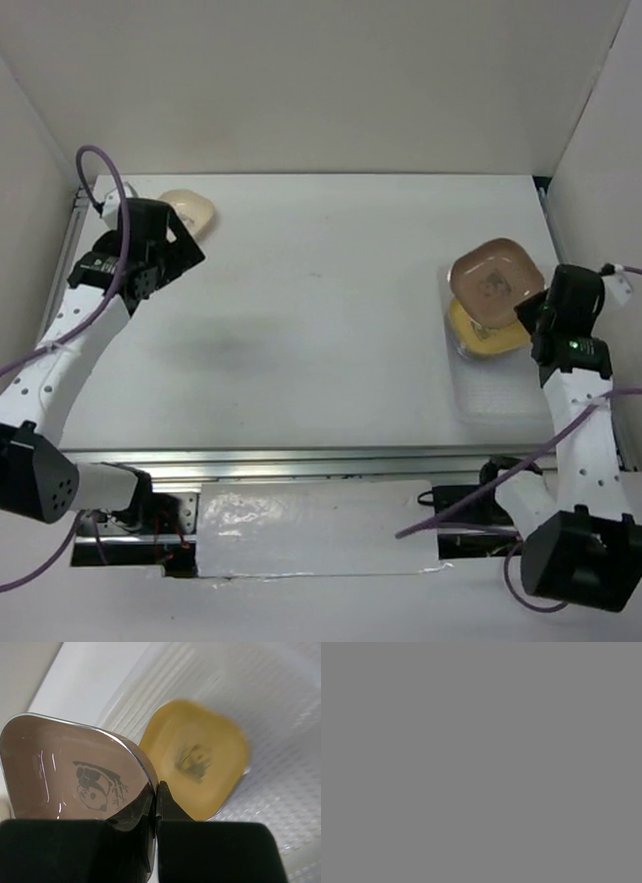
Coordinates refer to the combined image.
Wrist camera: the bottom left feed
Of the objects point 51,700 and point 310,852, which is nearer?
point 310,852

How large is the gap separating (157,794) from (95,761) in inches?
3.32

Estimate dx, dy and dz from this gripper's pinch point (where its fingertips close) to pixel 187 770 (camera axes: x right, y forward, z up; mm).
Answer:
(40, 143, 5)

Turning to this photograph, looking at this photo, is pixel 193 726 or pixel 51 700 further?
pixel 51 700

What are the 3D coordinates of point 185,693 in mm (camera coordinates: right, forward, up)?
(34, 325, 112)

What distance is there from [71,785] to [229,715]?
23.4 cm

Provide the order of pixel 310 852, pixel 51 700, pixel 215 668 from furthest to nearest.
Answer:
pixel 51 700
pixel 215 668
pixel 310 852

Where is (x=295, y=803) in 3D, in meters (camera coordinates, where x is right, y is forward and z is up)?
(0.171, 0.254, -0.056)

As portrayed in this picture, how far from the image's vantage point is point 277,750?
0.865 ft

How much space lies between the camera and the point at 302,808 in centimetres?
25.1

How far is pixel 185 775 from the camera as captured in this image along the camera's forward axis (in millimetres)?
294

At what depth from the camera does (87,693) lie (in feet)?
1.478

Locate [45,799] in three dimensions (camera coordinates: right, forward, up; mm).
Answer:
(-123, 201, -39)

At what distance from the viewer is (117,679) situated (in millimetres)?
406

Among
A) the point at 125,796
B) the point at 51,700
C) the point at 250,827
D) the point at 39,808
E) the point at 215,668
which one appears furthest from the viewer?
the point at 51,700

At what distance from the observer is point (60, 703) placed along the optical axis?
501mm

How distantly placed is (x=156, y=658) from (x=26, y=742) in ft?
0.900

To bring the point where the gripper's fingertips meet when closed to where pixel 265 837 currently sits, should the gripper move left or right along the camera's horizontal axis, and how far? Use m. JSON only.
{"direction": "right", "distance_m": 0.023}

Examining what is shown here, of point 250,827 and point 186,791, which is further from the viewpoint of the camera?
point 186,791

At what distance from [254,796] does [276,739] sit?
8.4 centimetres

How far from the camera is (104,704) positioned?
423 mm

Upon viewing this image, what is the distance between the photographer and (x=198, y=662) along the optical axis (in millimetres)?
314

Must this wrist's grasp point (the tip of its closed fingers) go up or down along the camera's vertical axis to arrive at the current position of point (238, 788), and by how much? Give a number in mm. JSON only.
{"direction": "down", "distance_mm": 22}

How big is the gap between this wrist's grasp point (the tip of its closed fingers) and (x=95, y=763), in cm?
6.4

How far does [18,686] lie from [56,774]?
19.17 inches

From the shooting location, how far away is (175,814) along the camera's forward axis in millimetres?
83

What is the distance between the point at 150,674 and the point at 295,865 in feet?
1.229
